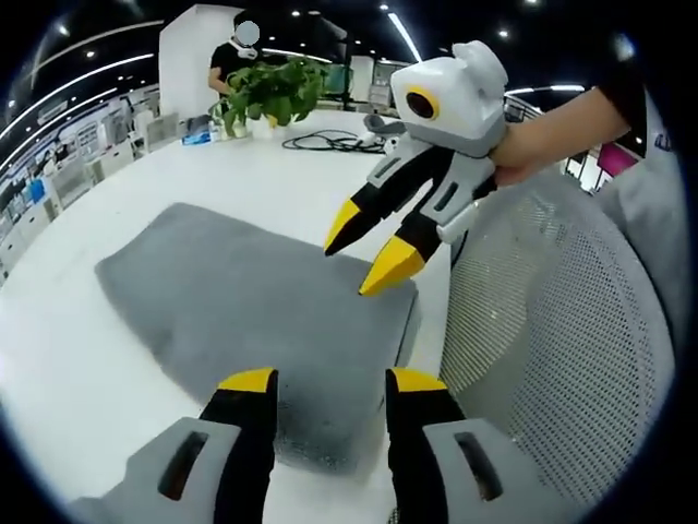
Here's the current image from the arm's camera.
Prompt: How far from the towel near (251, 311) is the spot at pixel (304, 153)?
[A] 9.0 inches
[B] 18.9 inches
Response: [B] 18.9 inches

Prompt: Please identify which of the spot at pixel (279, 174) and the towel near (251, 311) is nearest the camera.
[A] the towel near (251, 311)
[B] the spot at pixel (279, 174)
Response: [A] the towel near (251, 311)

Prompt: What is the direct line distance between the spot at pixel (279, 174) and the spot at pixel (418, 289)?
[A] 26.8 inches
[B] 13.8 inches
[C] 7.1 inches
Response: [B] 13.8 inches

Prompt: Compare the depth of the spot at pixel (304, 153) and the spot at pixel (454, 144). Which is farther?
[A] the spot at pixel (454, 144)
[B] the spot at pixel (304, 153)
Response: [B] the spot at pixel (304, 153)

